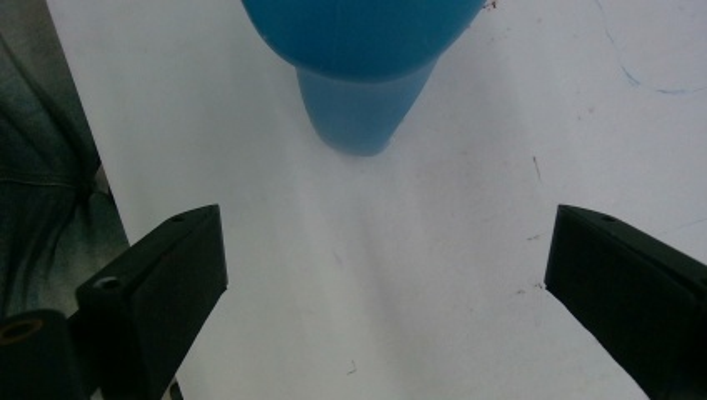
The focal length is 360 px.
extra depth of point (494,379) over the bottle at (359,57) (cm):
14.3
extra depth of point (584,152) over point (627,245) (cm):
13.4
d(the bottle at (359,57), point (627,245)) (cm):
6.6
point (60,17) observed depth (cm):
21.1
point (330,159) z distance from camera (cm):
21.0
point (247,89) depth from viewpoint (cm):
21.0
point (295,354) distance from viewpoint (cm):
21.1
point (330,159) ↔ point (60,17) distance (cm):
17.9
